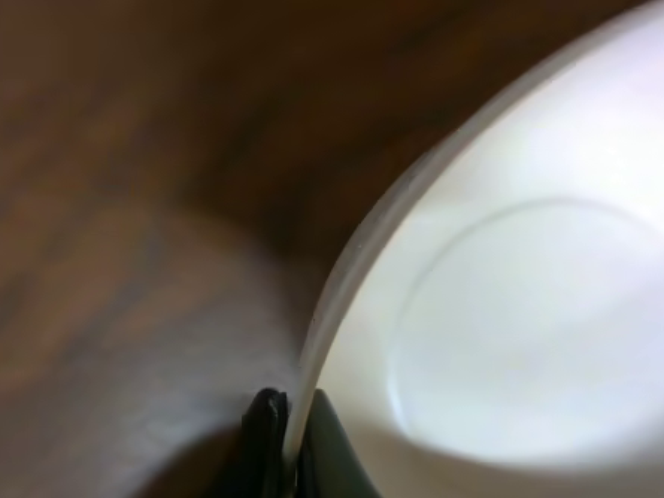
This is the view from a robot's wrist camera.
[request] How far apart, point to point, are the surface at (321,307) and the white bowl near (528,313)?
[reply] 5.7 centimetres
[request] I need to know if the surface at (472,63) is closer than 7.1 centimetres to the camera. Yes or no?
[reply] no
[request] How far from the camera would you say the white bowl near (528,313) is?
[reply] 13.9 centimetres
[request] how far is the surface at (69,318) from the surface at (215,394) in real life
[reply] 4.8 centimetres
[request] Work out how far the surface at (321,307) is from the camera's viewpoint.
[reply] 13.8 centimetres
